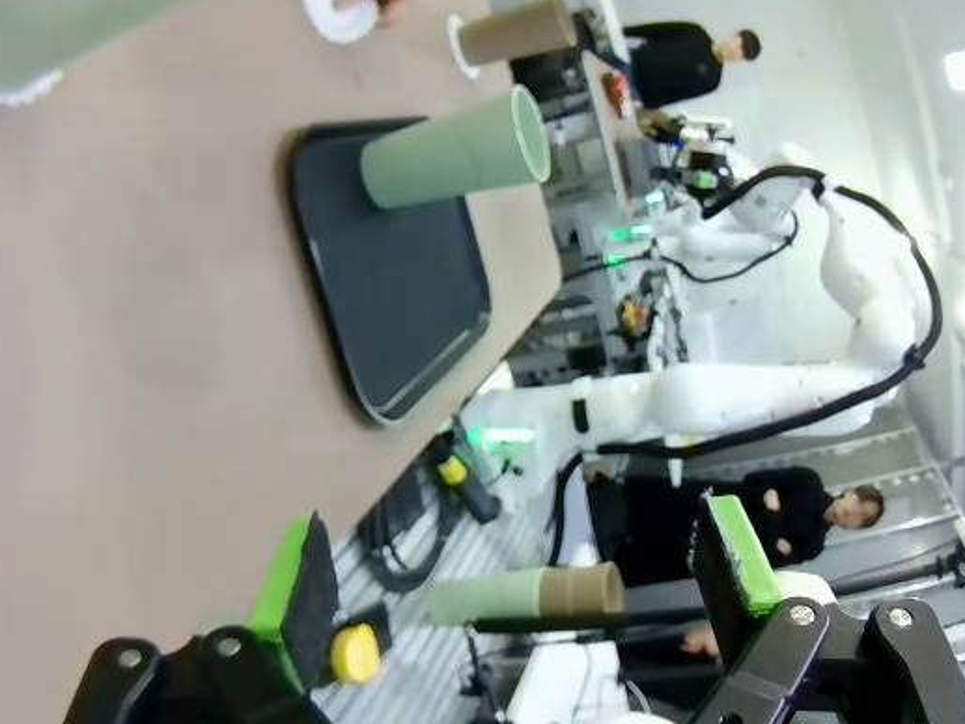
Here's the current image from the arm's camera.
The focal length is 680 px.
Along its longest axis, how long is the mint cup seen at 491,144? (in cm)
17.4 centimeters end to end.
